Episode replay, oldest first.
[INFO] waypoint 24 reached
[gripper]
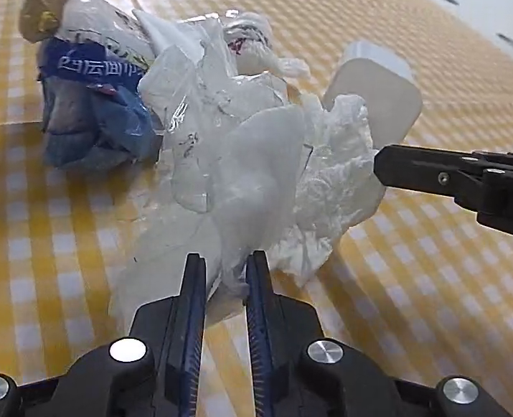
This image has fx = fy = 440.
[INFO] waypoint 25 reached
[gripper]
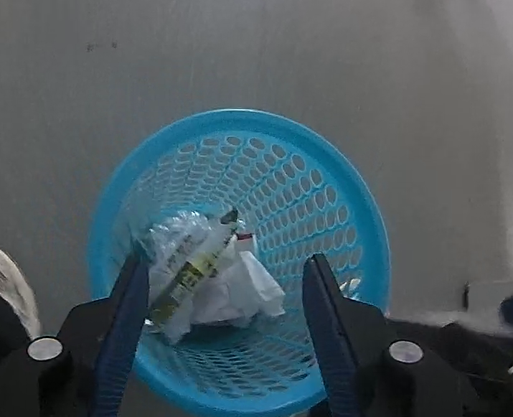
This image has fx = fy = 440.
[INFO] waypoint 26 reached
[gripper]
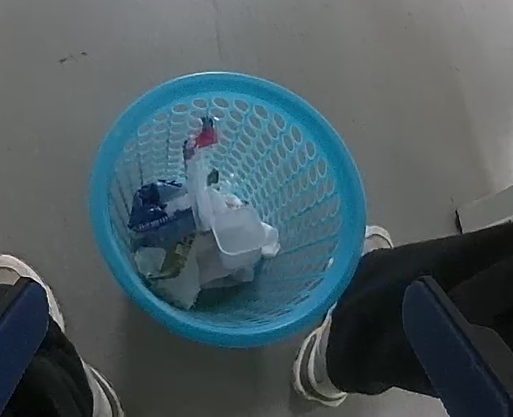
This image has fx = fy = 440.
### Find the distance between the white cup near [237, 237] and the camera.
about 55.9 centimeters

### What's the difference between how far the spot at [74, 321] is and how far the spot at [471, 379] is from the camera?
about 47.9 centimeters

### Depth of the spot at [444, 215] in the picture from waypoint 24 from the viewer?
about 27.4 centimeters

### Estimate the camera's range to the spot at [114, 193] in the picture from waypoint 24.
about 21.9 centimeters

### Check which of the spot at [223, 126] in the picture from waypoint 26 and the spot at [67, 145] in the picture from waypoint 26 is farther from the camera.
the spot at [67, 145] in the picture from waypoint 26

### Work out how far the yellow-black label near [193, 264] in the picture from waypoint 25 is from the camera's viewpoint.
about 53.1 centimeters

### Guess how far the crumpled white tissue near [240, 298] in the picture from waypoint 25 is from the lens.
about 55.0 centimeters

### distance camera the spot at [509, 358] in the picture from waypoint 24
about 20.2 centimeters

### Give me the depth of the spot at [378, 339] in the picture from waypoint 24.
about 19.6 centimeters

